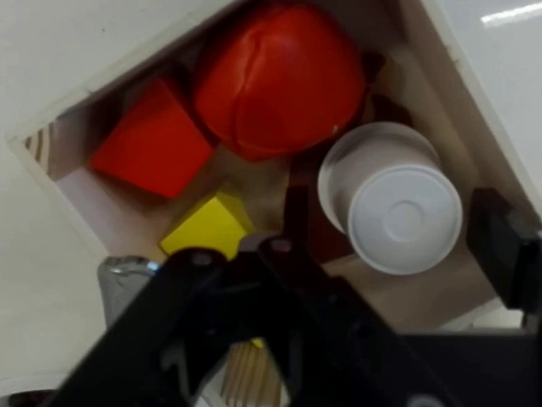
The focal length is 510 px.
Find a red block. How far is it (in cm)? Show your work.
Pixel: (155, 141)
Endpoints: (129, 185), (188, 107)
Apparent span = √((188 - 129)² + (185 - 107)²) = 98 px
True span ≈ 3.4 cm
Depth = focal length × true span / apparent span = 510 × 3.4 / 98 = 17.7 cm
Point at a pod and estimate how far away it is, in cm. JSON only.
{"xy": [403, 221], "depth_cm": 15.9}
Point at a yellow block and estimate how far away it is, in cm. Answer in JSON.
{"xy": [214, 223], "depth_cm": 18.9}
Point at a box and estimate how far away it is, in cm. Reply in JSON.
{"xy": [466, 72], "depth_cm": 15.0}
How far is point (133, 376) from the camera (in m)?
0.08
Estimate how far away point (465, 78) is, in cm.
15.1
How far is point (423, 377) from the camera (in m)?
0.07
